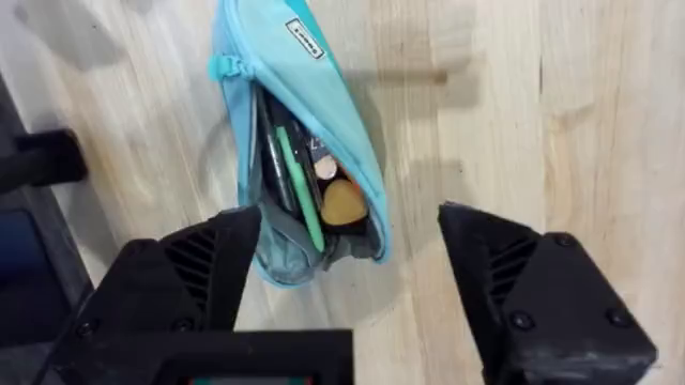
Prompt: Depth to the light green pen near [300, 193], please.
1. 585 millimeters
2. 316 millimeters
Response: 2. 316 millimeters

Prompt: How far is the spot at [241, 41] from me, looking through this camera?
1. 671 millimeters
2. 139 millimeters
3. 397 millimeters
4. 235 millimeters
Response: 4. 235 millimeters

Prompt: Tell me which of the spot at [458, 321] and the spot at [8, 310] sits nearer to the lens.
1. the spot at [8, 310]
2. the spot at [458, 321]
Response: 2. the spot at [458, 321]

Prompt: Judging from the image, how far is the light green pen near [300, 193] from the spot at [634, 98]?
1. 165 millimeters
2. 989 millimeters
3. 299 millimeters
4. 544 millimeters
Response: 3. 299 millimeters

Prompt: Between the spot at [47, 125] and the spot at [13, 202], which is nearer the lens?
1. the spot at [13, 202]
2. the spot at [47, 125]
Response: 2. the spot at [47, 125]

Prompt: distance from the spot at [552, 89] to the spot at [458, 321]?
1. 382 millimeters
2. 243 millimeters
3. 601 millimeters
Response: 2. 243 millimeters

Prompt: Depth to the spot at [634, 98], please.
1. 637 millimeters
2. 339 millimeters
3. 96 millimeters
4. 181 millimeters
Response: 2. 339 millimeters

